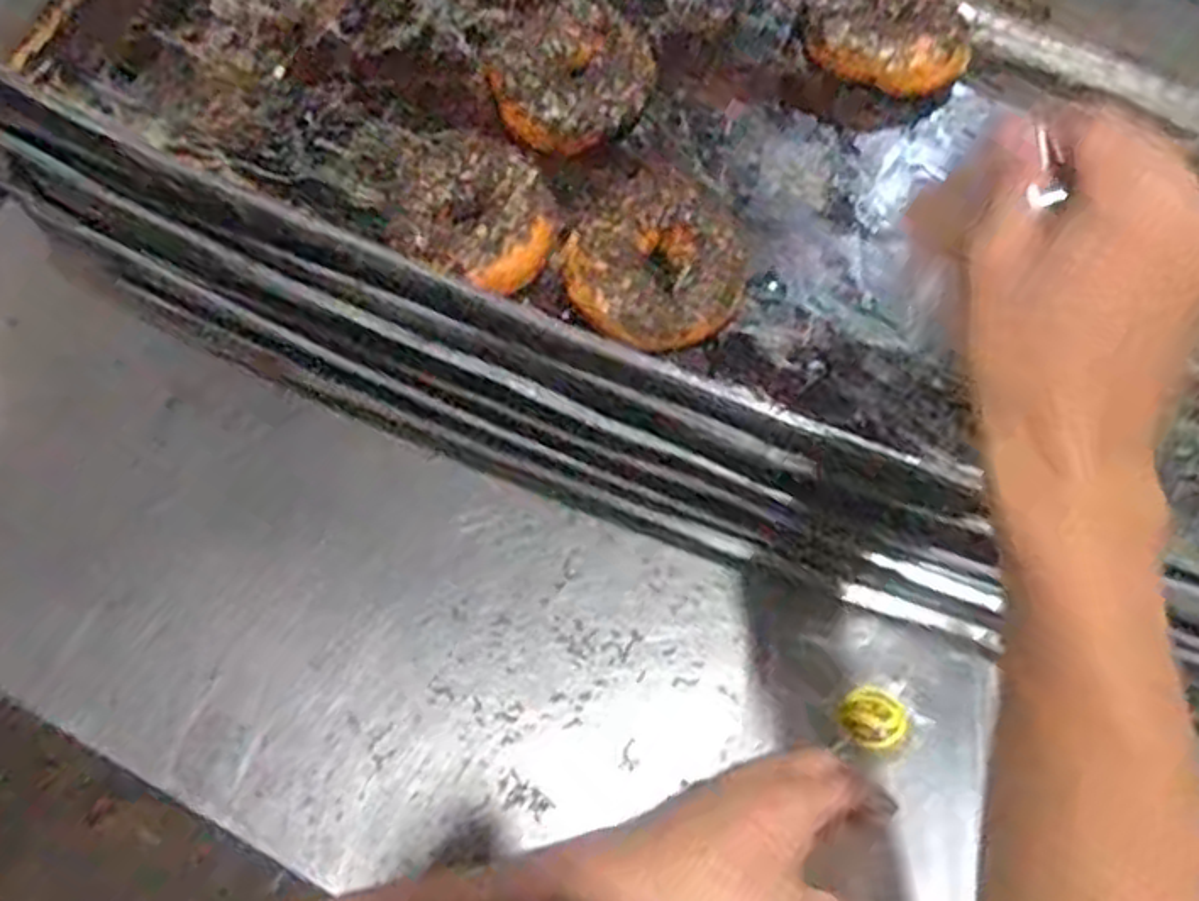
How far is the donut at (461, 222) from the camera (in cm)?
55.6
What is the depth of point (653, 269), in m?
0.54
